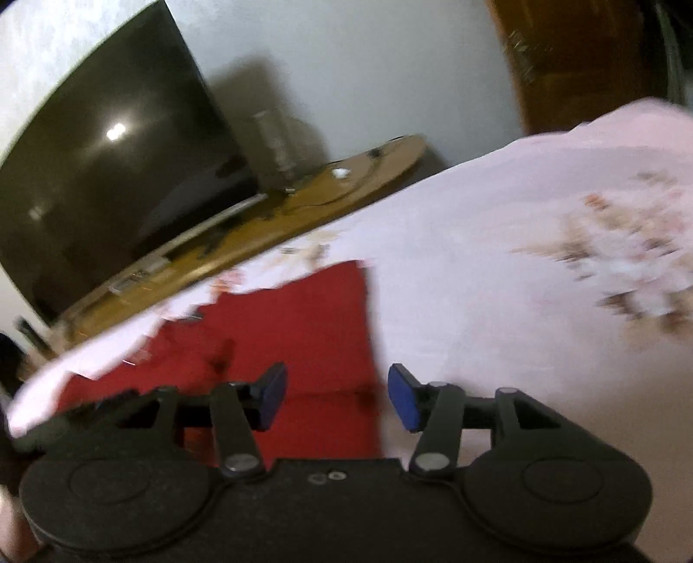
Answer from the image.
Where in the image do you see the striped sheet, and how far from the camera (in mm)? Not in frame.
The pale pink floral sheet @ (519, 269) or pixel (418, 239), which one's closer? The pale pink floral sheet @ (519, 269).
